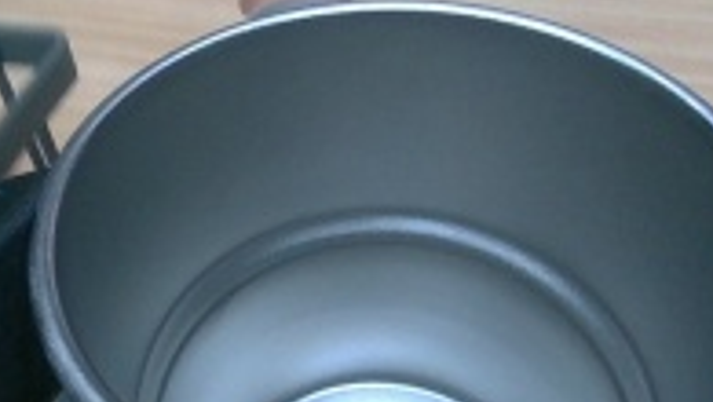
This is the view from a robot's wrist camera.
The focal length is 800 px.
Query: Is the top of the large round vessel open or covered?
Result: The top of the large round vessel is open.
Query: I need to know which of point column 623, row 264 and the steel cup at column 418, row 327 is farther from the camera.
Result: The steel cup at column 418, row 327.
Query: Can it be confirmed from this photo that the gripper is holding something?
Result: No, the photo does not clearly show the gripper holding anything.
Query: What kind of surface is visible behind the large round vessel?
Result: A light brown surface that resembles wood is visible behind the vessel.
